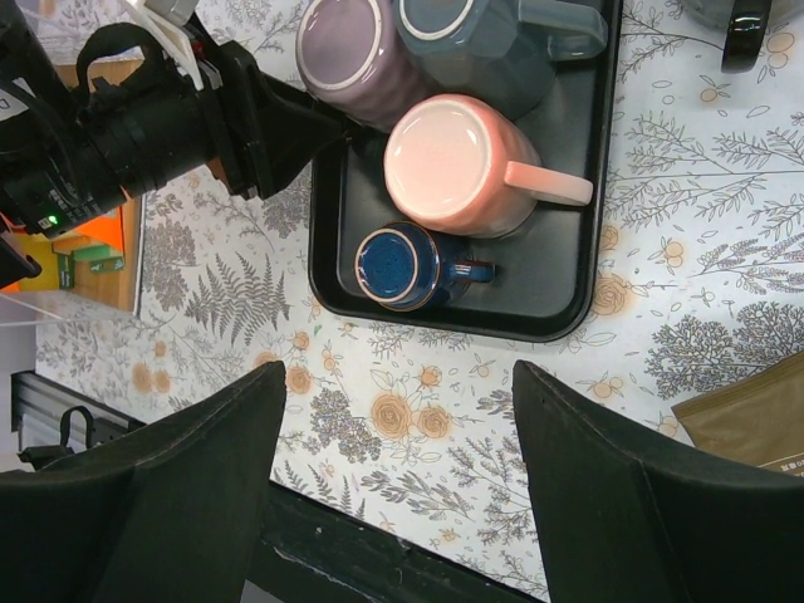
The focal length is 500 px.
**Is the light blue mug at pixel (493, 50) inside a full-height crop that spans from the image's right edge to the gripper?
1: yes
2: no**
1

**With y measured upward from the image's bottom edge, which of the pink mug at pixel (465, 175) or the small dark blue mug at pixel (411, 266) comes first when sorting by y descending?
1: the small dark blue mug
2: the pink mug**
2

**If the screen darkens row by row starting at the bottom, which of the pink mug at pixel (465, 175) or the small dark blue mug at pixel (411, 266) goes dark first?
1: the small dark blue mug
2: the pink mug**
1

